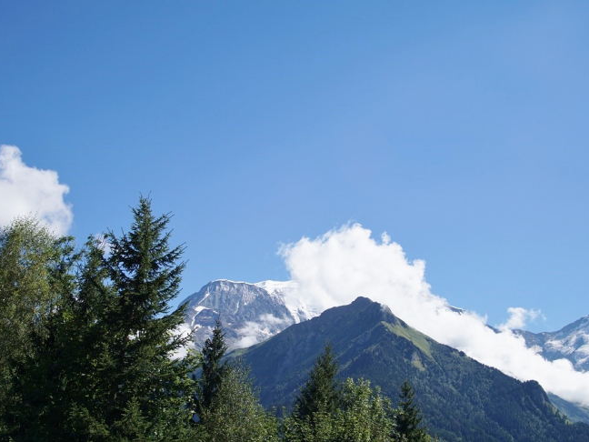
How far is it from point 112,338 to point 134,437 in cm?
505

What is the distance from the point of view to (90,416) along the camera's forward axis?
801 inches

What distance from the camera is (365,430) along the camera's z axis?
24834mm

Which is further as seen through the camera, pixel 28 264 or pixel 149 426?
pixel 28 264

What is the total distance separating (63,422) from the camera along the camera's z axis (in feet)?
71.7

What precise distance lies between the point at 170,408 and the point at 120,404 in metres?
2.50

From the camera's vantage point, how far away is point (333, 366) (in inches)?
2074

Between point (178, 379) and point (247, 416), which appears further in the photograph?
point (247, 416)

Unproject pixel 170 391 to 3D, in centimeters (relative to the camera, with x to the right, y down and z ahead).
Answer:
(-651, 895, 2293)

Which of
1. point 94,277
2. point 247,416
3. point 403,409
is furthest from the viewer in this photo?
point 403,409

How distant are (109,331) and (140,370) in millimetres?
2732

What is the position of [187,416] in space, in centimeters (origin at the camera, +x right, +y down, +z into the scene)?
(-574, 1047, 2346)

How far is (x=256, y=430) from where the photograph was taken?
32.8m

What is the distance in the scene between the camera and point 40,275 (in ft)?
138

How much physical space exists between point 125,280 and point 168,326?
3.49 metres

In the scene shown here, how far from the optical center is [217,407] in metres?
33.9

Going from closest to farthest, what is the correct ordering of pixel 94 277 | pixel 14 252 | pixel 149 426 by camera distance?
pixel 149 426, pixel 94 277, pixel 14 252

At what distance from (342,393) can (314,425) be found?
58.2 feet

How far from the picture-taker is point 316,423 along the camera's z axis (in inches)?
1262

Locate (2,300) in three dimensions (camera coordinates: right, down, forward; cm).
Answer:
(-2635, 717, 3948)

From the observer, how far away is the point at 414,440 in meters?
46.0

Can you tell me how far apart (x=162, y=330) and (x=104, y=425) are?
5064 mm

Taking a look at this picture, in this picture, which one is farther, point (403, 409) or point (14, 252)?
point (403, 409)
